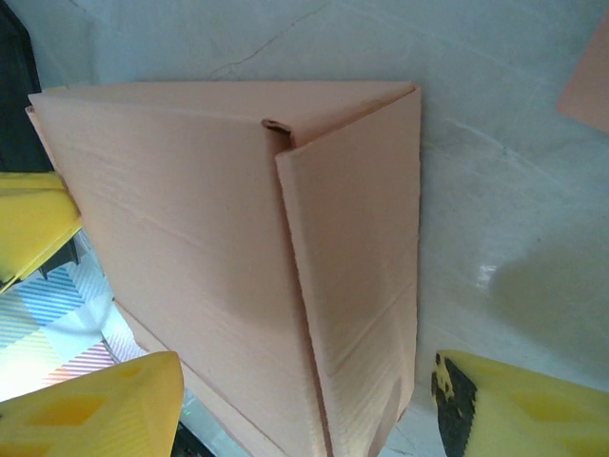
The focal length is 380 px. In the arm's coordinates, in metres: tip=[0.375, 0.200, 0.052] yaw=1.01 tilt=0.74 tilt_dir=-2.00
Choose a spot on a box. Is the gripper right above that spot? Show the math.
Box: pixel (250, 208)
Going straight down, the gripper lands at: (306, 370)
Offset right in the picture: about -0.006 m
Offset up in the picture: about 0.047 m
Picture right, in the arm's axes = (cos(yaw), sin(yaw)) = (cos(1.01), sin(1.01)) = (0.532, 0.847)
Picture up, in the arm's axes = (-sin(yaw), cos(yaw)) = (-0.847, 0.532)
Move = offset right * picture right + offset up * picture up = -0.006 * (0.532, 0.847) + 0.047 * (-0.847, 0.532) = (-0.043, 0.020) m
New position = tip + move = (0.375, 0.200) + (-0.043, 0.020) = (0.332, 0.220) m
Distance to move = sqrt((-0.043)^2 + 0.020^2) = 0.047 m
Lined up (within 0.02 m)? 0.047 >= 0.02, so no
